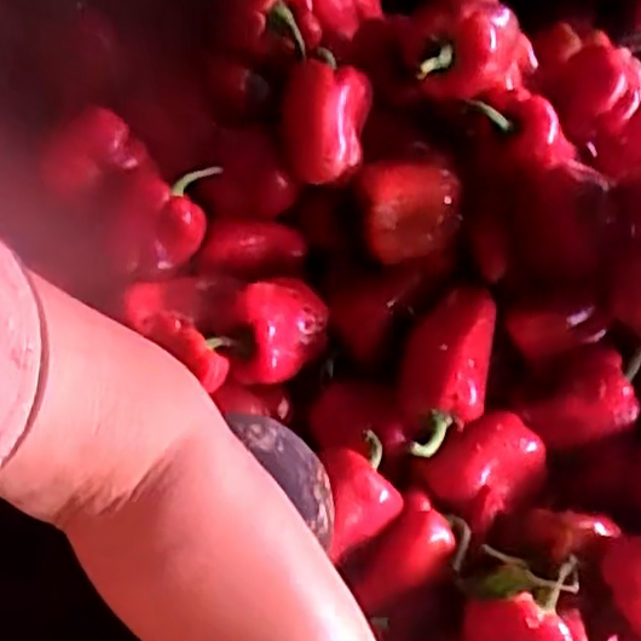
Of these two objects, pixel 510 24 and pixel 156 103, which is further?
pixel 156 103

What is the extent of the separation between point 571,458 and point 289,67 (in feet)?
1.444

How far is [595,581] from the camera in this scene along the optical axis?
0.629m

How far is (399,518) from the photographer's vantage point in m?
0.695

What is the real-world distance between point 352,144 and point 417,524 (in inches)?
13.87

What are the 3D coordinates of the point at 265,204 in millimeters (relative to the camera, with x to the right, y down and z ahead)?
(-54, -112, 855)

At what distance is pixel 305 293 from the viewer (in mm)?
787

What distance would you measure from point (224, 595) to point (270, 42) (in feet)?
2.163

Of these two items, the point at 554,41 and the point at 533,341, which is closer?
the point at 533,341

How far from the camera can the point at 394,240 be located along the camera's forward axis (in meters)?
0.814

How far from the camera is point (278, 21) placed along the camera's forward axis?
82.8 cm

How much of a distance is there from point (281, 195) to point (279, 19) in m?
0.160

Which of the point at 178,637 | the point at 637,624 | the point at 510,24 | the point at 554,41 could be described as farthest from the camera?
the point at 554,41

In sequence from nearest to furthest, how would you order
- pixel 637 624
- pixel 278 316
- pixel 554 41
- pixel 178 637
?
pixel 178 637 → pixel 637 624 → pixel 278 316 → pixel 554 41

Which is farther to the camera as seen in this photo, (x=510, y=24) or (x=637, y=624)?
(x=510, y=24)

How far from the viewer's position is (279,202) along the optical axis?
2.773 ft

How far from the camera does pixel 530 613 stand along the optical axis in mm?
611

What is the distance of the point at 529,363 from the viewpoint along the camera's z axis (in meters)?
0.804

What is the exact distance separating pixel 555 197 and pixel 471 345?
0.563 ft

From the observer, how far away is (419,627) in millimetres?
777

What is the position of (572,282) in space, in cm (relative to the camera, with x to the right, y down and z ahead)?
(22.7, -3.3, 77.4)

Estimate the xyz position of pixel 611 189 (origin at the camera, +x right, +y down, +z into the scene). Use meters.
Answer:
(0.261, -0.116, 0.779)

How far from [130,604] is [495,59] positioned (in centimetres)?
62.6
